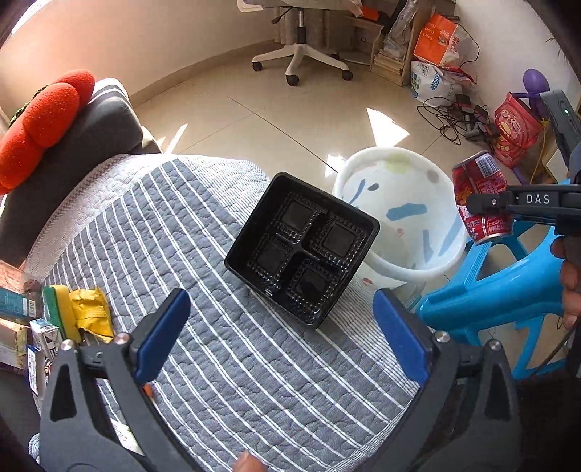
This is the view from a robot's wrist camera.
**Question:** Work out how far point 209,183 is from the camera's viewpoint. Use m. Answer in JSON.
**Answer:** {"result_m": 0.308}

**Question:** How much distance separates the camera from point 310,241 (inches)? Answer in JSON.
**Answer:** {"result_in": 8.2}

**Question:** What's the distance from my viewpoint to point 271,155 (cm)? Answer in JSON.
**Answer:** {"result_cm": 76.5}

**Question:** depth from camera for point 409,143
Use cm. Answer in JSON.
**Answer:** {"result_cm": 73.6}

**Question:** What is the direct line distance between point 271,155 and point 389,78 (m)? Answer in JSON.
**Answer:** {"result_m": 0.995}

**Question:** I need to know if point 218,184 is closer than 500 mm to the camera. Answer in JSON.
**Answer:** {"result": true}

